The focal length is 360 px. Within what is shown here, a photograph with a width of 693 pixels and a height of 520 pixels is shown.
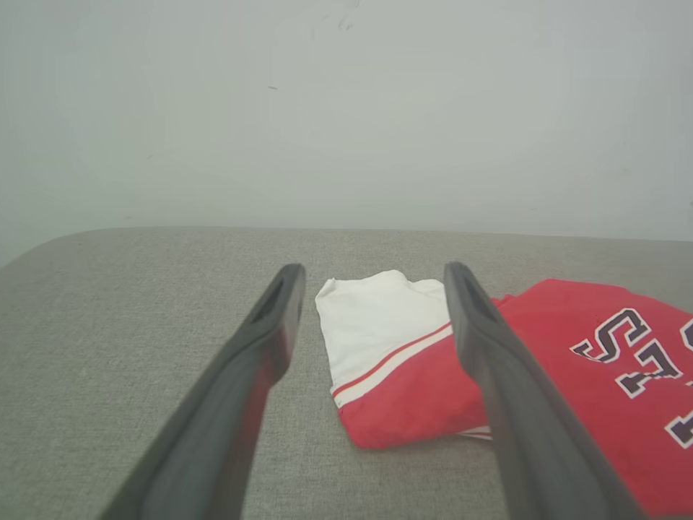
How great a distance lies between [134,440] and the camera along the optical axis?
0.23m

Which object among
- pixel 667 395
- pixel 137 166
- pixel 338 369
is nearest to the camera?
pixel 667 395

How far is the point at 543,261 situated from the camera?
16.43 inches

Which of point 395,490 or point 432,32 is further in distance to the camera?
point 432,32

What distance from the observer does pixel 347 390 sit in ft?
0.82

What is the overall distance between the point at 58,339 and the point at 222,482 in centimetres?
32.8

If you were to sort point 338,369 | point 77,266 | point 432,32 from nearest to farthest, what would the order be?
point 338,369, point 77,266, point 432,32

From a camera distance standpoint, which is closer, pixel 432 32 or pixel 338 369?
pixel 338 369

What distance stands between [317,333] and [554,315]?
190 millimetres

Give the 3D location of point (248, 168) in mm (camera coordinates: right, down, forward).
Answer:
(-165, -156, 623)

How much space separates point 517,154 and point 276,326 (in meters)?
0.65

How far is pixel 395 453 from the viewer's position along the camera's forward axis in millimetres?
221

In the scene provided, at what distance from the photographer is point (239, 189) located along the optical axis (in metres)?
0.64

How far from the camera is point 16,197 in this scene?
65.3 cm

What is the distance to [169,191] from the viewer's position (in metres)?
0.64

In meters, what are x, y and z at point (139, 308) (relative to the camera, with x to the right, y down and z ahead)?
(-0.184, 0.043, 0.339)

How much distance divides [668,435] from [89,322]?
16.62 inches

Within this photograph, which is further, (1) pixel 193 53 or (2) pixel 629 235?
(2) pixel 629 235

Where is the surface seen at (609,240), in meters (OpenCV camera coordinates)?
(0.395, -0.028, 0.489)

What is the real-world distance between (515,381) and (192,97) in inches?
24.93

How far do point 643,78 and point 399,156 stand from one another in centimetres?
44.5

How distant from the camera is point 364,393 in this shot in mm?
242

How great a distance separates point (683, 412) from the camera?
17.4 cm
